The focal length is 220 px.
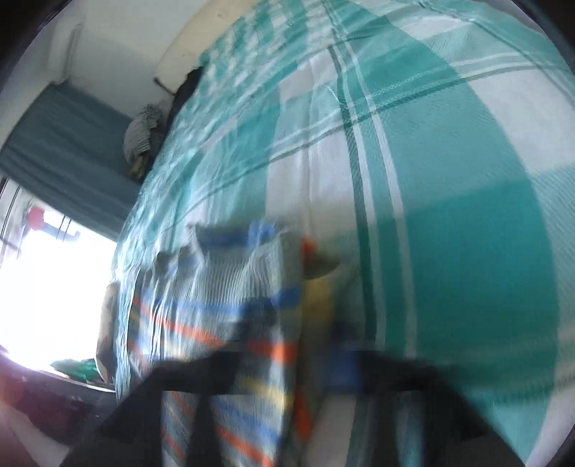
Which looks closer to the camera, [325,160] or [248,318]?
[248,318]

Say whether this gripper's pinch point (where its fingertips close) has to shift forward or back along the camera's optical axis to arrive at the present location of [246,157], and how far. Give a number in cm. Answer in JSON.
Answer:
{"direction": "forward", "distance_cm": 8.0}

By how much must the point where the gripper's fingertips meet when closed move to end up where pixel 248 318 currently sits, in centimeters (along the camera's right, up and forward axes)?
(-2.1, 0.1, -2.8)

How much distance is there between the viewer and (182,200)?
31.6cm

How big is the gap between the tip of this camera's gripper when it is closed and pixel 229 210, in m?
0.109

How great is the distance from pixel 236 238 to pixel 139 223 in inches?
25.69

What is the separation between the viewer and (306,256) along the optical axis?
0.368ft

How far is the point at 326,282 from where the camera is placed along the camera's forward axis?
3.74 inches

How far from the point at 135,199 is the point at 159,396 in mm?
2086

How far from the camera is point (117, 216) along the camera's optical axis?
4.804ft

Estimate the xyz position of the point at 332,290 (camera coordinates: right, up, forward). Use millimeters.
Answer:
(19, -20, 95)

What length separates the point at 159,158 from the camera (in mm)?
1093

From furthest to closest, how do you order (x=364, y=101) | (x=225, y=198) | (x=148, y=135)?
(x=148, y=135) > (x=225, y=198) > (x=364, y=101)

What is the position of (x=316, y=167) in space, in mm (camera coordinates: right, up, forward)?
(17, 51, 137)

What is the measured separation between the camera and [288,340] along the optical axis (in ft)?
0.280

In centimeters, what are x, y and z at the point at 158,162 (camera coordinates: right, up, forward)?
(-77.1, 48.6, 105.7)

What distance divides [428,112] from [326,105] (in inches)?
3.57

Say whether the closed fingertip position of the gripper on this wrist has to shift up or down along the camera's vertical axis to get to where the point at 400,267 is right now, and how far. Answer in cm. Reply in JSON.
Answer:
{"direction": "up", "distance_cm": 2.8}

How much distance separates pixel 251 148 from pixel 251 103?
0.431 ft

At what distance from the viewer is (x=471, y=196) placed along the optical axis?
0.066m

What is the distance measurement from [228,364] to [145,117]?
2.299 metres

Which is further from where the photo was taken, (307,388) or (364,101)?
(364,101)

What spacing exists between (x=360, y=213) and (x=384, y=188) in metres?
0.017

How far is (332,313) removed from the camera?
93mm

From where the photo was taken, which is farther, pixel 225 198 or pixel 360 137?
pixel 225 198

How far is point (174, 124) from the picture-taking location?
1.213 meters

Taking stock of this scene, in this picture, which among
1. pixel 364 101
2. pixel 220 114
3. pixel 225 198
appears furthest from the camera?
pixel 220 114
